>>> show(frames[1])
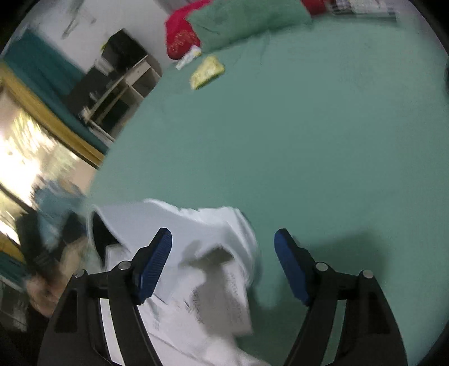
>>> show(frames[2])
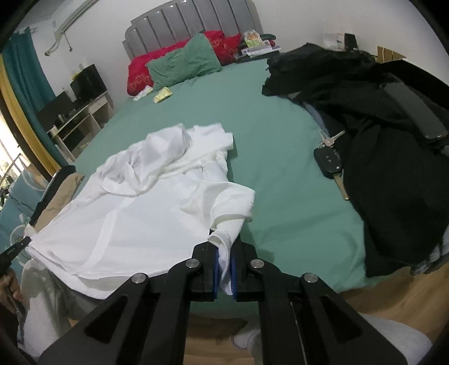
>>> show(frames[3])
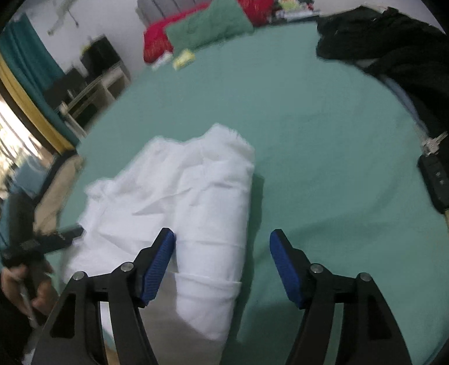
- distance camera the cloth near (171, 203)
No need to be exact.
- 14 centimeters.
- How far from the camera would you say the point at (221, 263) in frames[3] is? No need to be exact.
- 10 centimeters.
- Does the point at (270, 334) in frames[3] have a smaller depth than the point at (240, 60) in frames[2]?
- Yep.
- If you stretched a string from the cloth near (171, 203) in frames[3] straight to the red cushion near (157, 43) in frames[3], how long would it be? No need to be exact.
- 153 centimeters.
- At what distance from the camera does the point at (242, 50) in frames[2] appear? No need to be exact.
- 105 centimeters.
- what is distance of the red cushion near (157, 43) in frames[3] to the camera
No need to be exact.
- 104 centimeters.
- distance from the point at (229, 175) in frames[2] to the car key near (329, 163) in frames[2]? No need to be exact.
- 17 centimeters.
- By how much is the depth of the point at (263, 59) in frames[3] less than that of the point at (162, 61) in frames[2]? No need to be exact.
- 69 centimeters.
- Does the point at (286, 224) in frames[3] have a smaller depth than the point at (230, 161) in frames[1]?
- Yep.
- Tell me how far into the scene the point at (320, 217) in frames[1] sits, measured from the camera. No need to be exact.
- 12 centimeters.
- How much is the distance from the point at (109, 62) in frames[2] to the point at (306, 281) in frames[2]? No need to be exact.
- 241 centimeters.
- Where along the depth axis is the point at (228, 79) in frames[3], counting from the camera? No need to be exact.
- 35 centimeters.
